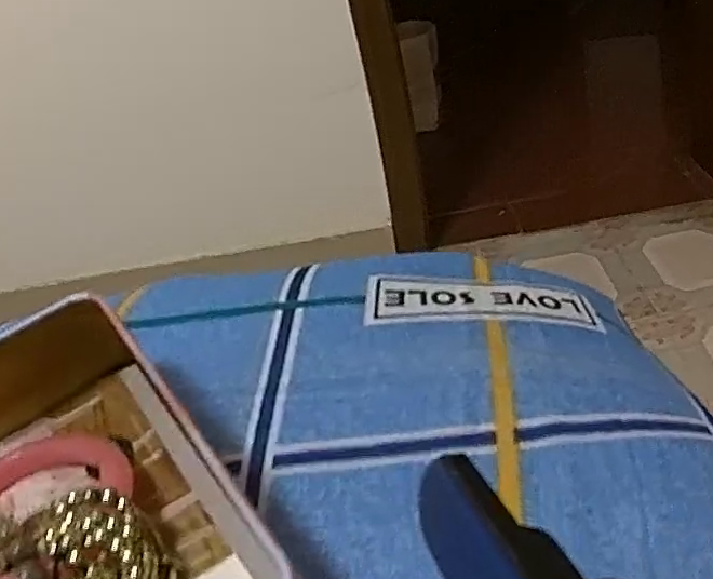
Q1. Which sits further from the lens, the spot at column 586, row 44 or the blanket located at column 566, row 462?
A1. spot at column 586, row 44

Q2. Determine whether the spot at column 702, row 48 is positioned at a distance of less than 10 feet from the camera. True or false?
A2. True

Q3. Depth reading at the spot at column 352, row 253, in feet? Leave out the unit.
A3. 4.6

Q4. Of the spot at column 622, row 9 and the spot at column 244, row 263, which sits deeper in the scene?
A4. spot at column 622, row 9

